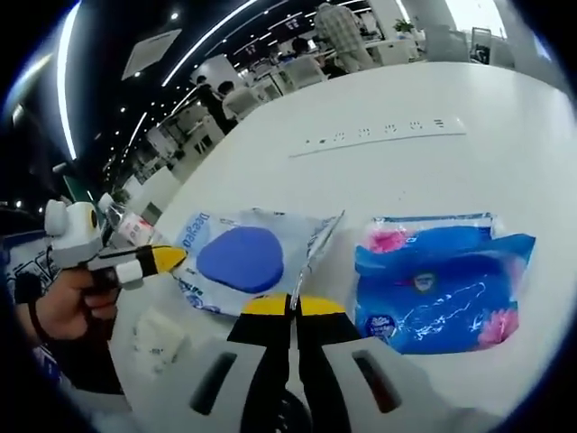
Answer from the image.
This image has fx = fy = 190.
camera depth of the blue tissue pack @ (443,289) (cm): 8.3
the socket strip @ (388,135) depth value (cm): 23.3
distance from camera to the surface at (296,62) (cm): 173.5
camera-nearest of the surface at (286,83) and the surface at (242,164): surface at (242,164)
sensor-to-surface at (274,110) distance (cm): 64.3
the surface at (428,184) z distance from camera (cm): 15.5
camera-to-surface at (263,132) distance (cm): 49.9
